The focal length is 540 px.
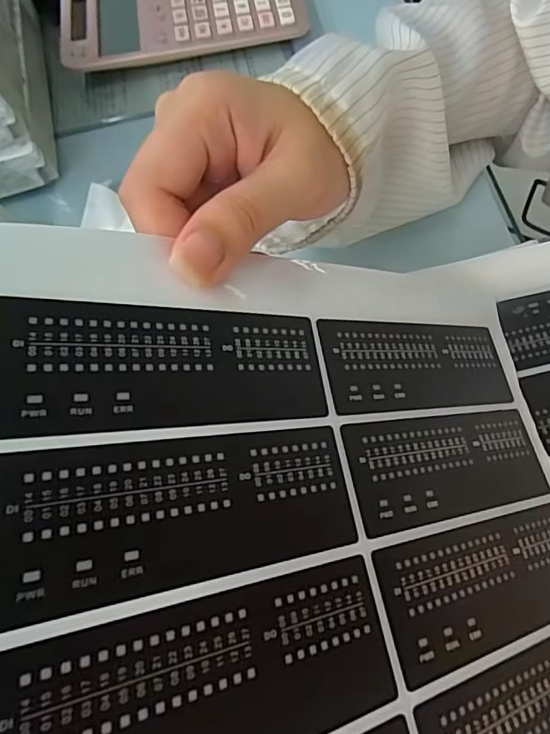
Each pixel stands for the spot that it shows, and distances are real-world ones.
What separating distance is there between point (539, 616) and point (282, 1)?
1.360 feet

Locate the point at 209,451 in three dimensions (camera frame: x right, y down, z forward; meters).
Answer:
(-0.017, 0.022, 0.159)

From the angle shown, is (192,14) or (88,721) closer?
(88,721)

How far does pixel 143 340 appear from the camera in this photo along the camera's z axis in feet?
0.53

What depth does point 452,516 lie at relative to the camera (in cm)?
18.7

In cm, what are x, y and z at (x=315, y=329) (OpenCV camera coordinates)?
(1.5, -1.5, 19.3)

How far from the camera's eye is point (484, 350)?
0.757 ft

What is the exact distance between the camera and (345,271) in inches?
8.20

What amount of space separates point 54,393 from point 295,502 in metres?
0.07

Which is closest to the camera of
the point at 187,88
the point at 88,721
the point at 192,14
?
the point at 88,721

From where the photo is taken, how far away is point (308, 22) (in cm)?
36.5

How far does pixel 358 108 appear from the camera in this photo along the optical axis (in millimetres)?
189

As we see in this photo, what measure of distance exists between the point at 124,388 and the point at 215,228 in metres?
0.06

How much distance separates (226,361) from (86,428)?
0.04 metres

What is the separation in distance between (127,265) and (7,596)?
86 mm

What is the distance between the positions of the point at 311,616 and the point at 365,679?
21 millimetres

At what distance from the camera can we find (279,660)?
14.5 centimetres

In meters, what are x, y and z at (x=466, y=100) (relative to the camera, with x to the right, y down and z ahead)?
(0.102, -0.143, 0.260)

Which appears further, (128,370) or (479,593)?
(479,593)

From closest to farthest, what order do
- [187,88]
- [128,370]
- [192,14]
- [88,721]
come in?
[88,721], [128,370], [187,88], [192,14]

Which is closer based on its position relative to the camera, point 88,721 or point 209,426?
point 88,721

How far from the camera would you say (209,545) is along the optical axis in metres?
0.15

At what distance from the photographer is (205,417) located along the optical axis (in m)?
0.16
